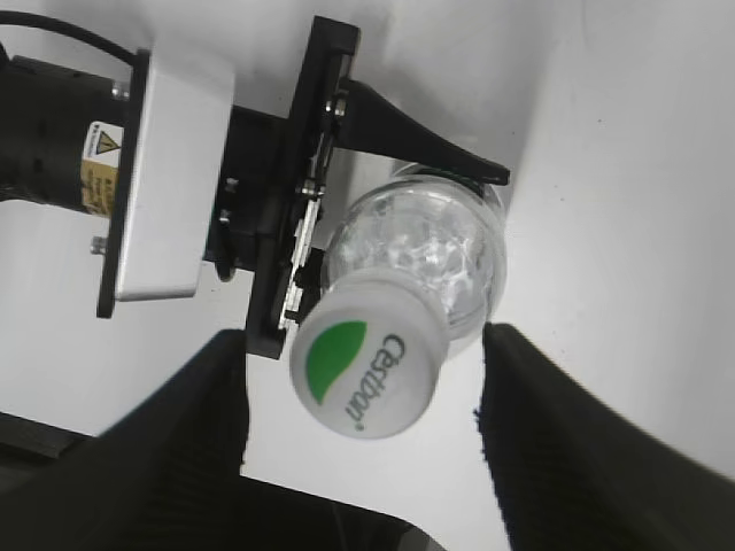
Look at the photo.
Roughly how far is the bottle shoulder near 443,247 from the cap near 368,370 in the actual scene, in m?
Around 0.06 m, point to point.
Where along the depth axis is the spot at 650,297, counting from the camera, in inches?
Around 11 in.
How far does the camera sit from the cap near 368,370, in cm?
Close to 11 cm.
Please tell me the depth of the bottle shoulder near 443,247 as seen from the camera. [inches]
It's about 6 in away.
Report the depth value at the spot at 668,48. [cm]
Roughly 24 cm.
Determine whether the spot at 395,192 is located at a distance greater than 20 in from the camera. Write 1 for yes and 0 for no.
0
